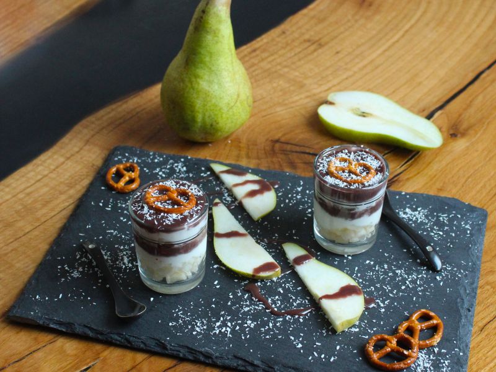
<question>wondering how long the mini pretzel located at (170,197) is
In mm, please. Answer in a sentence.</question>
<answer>The real-world length of the mini pretzel located at (170,197) comes to approximately 34 mm.</answer>
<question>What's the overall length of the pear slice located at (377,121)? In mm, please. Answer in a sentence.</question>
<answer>Measured end to end, the pear slice located at (377,121) is approximately 105 mm.</answer>
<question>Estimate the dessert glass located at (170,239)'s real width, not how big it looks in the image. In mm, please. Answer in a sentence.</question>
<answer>A grasp on the dessert glass located at (170,239) requires a jaw opening of about 47 mm.</answer>
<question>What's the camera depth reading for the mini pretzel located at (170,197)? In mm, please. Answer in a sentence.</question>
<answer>The z-distance from the camera to the mini pretzel located at (170,197) is 681 mm.</answer>
